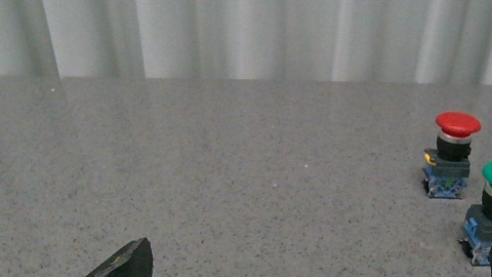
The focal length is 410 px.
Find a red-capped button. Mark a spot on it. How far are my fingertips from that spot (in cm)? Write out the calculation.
Where the fingertips would meet: at (312, 248), depth ≈ 10.2 cm
Red-capped button: at (457, 124), depth ≈ 35.6 cm
Ahead = object depth - fingertip depth = 35.6 - 10.2 = 25.4 cm
Right of the fingertips ≈ 14.9 cm
Down from the fingertips ≈ -5.4 cm
Straight-line distance = √(ahead² + right² + down²) = √(25.4² + 14.9² + (-5.4)²) = 29.9 cm
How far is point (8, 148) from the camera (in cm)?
46.9
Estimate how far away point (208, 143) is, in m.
0.48
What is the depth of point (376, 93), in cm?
64.4
